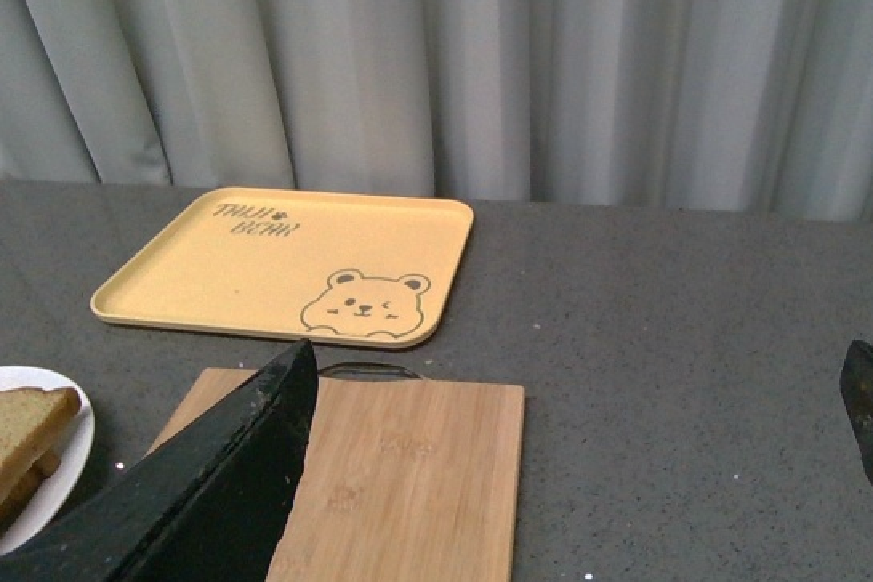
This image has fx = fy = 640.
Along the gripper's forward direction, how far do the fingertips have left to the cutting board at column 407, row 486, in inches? The cutting board at column 407, row 486 is 6.8 inches ahead.
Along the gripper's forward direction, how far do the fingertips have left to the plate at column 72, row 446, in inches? The plate at column 72, row 446 is 7.8 inches ahead.
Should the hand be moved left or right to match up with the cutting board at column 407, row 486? For the cutting board at column 407, row 486, it's left.
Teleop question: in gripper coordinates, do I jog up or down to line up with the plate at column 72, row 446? In gripper coordinates, the vertical direction toward the plate at column 72, row 446 is down.
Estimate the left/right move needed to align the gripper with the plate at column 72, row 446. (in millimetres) It comes to 291 millimetres to the left.
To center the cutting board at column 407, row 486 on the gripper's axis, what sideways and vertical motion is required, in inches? It's 2.8 inches to the left and 10.4 inches down.
